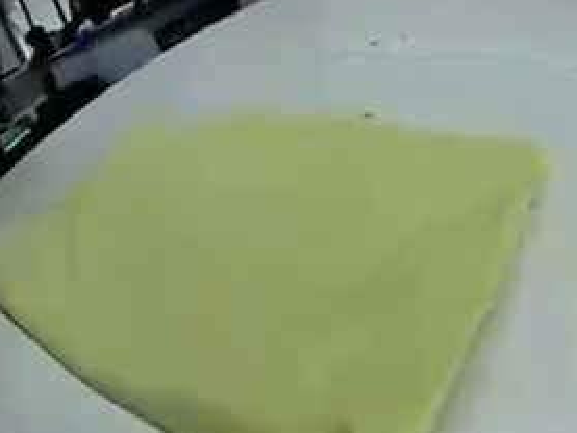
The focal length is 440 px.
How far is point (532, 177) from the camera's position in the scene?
0.633ft

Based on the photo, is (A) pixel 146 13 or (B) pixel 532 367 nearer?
(B) pixel 532 367

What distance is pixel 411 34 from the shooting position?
17.30 inches

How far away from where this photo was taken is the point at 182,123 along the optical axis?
0.399 m

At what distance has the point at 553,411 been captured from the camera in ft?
0.364

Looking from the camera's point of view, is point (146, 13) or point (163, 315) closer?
point (163, 315)

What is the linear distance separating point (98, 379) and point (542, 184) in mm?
234

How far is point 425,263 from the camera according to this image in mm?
165

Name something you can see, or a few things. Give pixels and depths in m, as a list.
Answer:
- cloth (269, 271): 0.191 m

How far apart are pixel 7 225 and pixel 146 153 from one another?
0.184 meters

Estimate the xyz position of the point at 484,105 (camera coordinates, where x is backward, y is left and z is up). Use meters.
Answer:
(-0.274, -0.129, 0.081)

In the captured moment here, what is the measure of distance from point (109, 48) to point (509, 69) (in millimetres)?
2257

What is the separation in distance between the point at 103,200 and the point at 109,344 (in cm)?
15.4

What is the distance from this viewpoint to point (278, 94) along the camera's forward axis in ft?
1.257

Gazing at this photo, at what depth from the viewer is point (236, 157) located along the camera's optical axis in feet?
0.944

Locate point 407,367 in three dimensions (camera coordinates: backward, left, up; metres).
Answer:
(-0.133, -0.038, -0.049)

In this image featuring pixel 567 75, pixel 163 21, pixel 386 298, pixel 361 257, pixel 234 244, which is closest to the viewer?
pixel 386 298

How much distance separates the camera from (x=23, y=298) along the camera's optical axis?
0.262 m
